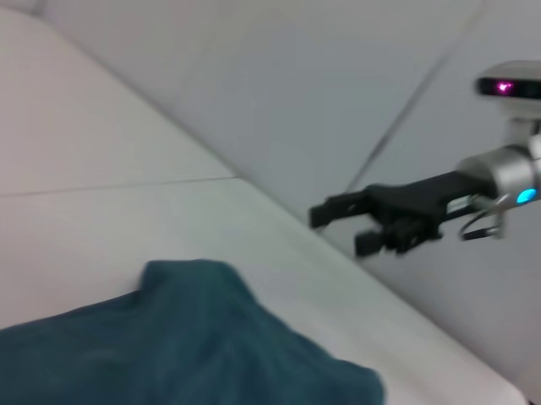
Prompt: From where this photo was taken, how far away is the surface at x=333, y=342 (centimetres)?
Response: 59.9

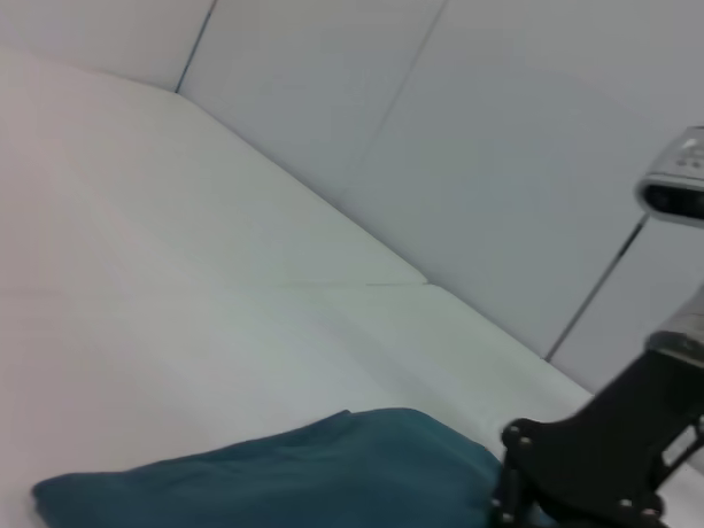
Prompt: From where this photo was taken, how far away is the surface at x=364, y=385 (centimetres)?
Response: 57.3

